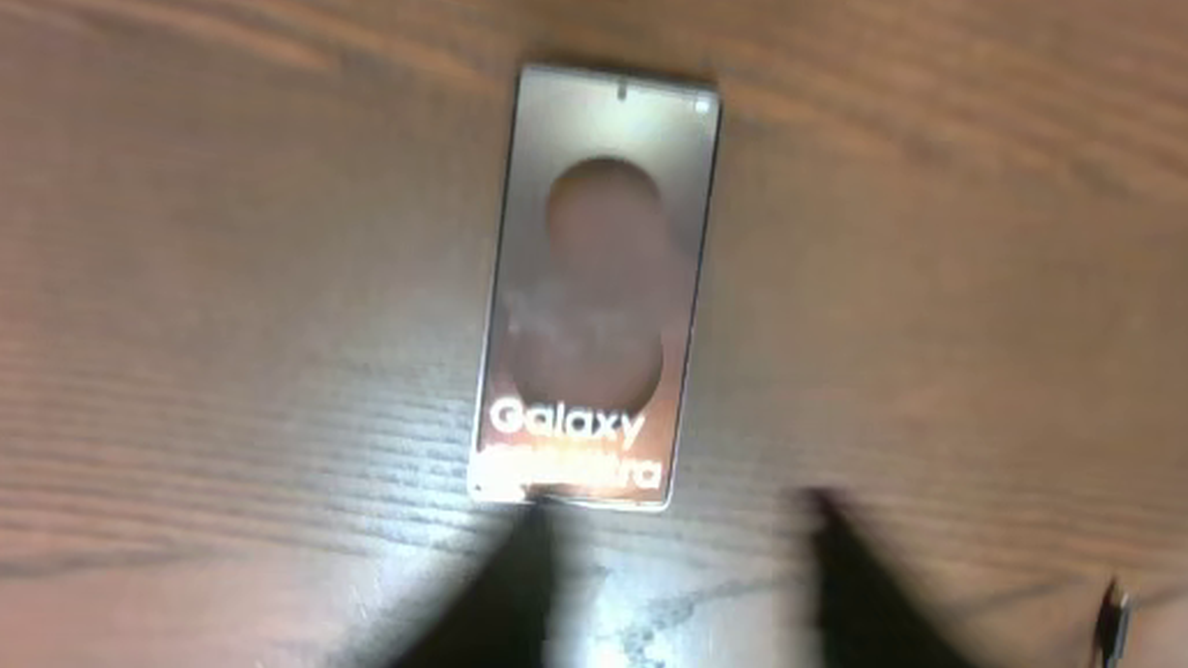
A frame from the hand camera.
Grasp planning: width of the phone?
7.6 cm
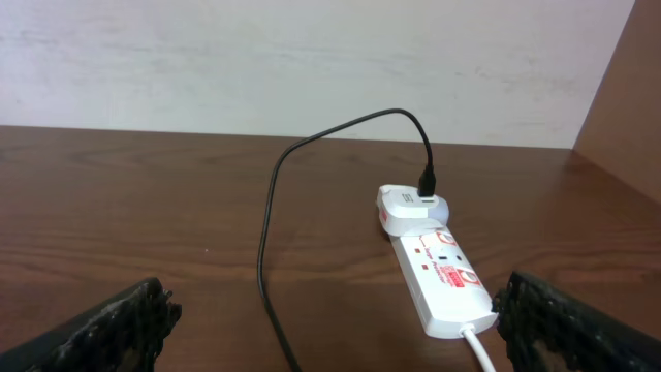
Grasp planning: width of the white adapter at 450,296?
6.1 cm
